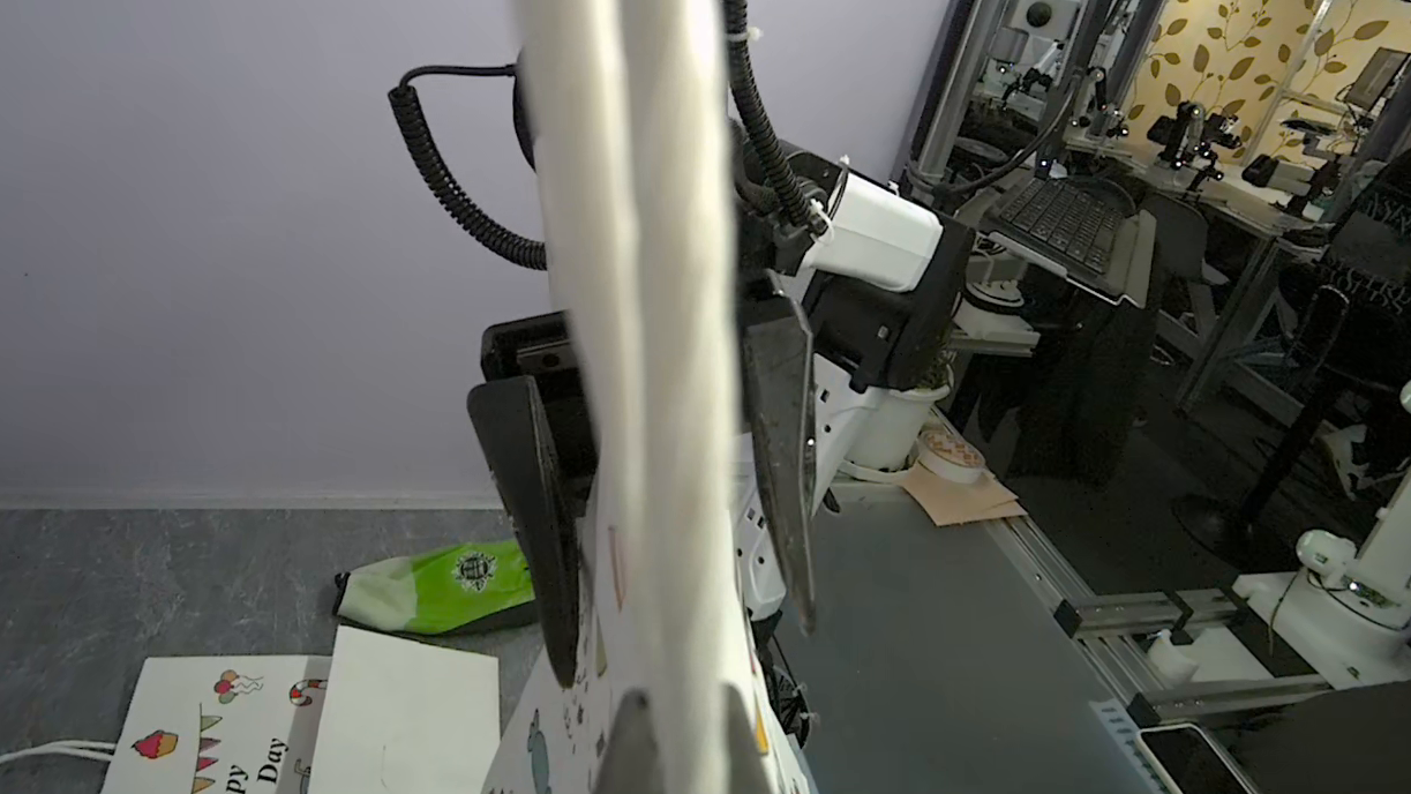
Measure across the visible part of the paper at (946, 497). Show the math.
True size ≈ 15.9 cm
Opposite edges: (906, 491), (1020, 508)
Apparent size = √((1020 - 906)² + (508 - 491)²) = 115 px
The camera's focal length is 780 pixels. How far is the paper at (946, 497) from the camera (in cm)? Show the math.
Distance = focal length × true size / apparent size = 780 × 15.9 / 115 = 107.8 cm
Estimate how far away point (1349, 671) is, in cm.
83.7
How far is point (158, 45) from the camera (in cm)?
61.7
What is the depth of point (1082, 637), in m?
0.852
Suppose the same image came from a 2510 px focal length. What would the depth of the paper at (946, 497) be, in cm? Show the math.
Distance = focal length × true size / apparent size = 2510 × 15.9 / 115 = 347.0 cm
